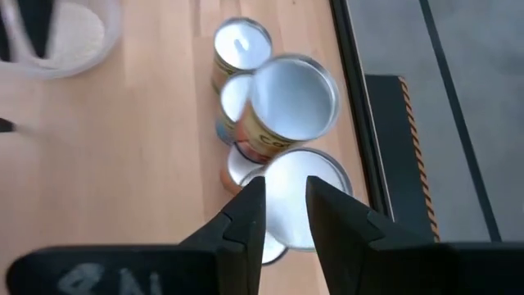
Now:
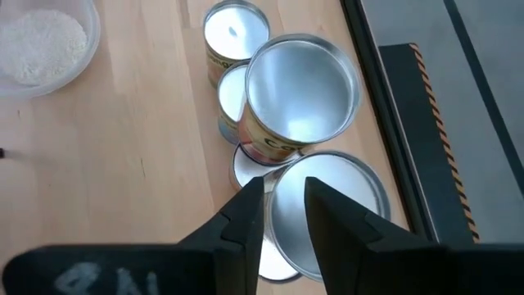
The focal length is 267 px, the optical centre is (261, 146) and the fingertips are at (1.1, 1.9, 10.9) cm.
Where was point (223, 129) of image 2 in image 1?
[219, 129]
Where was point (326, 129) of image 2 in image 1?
[310, 131]
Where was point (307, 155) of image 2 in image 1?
[291, 150]
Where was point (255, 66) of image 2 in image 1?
[261, 76]
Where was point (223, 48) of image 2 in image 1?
[230, 58]
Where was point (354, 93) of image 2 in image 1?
[335, 105]
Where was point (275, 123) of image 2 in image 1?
[271, 122]
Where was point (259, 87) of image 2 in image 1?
[262, 92]
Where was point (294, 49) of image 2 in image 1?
[292, 66]
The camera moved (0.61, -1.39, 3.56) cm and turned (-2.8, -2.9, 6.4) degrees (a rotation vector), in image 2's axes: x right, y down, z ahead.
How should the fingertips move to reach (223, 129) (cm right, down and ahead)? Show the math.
In image 1: (219, 129)
Lens distortion: small
Corrected for the turn = (219, 129) rotated by (2.8, 2.9, -6.4) degrees = (230, 120)
Disparity in y = 120 - 129 = -9 px, too small to triangulate
Estimated depth: about 31.5 cm
Right of the camera = (x - centre x) * depth / focal length = (223 - 261) * 31.5 / 267 = -4.5 cm
Down from the camera = (y - centre y) * depth / focal length = (129 - 146) * 31.5 / 267 = -2.0 cm
Offset = (right, down, depth) - fingertips = (-4.5, -2.0, 31.5) - (1.1, 1.9, 10.9) = (-5.6, -3.9, 20.6) cm
Would closing now pinch that exact spot? no
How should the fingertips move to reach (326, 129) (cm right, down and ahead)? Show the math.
In image 1: (310, 131)
Lens distortion: small
Corrected for the turn = (310, 131) rotated by (2.8, 2.9, -6.4) degrees = (322, 111)
Disparity in y = 111 - 129 = -18 px
Pixels from centre = 111 - 146 = -35 px
Depth = (focal length * move down - pixels from centre * move ahead) / disparity = (267 * (-1.39) - (-35) * 3.56) / (-18) = (-371.13 - (-124.6)) / (-18) = -246.53 / (-18) = 13.7 cm
Right of the camera = (x - centre x) * depth / focal length = (326 - 261) * 13.7 / 267 = 3.3 cm
Down from the camera = (y - centre y) * depth / focal length = (129 - 146) * 13.7 / 267 = -0.9 cm
Offset = (right, down, depth) - fingertips = (3.3, -0.9, 13.7) - (1.1, 1.9, 10.9) = (2.2, -2.8, 2.8) cm
Would closing now pinch that exact spot? no
